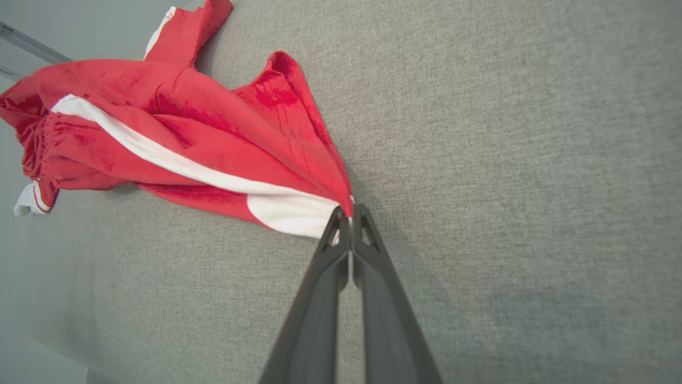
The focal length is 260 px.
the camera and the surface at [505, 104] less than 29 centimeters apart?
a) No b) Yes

b

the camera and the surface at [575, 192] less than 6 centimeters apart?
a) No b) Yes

a

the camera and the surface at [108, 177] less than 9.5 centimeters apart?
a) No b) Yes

a

